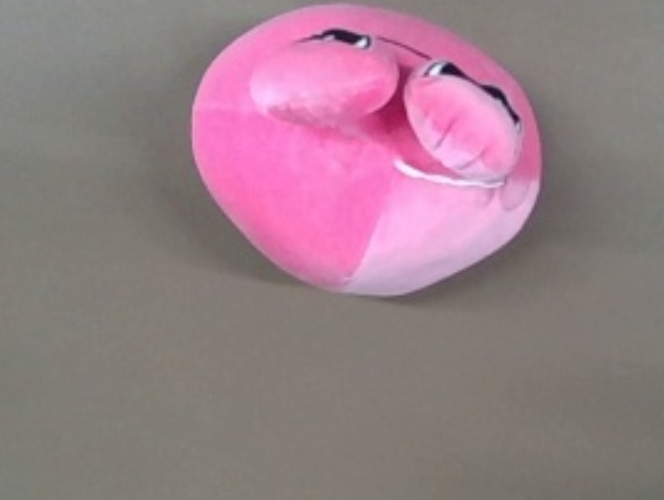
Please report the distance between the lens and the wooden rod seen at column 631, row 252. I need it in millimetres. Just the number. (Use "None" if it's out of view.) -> None
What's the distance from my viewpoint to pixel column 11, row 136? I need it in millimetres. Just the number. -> 596
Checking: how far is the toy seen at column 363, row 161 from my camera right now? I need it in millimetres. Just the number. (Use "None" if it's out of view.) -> 443
